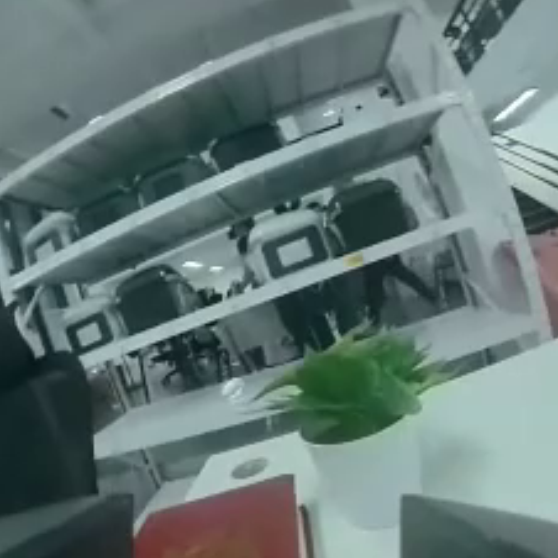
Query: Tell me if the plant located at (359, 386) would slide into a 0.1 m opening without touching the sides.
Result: Yes.
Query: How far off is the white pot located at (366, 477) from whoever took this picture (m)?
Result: Around 0.277 m.
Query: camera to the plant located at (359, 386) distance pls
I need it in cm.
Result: Around 27.9 cm.
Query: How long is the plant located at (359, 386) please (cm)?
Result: Around 12.0 cm.
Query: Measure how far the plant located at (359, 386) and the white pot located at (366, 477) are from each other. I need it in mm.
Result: Around 75 mm.
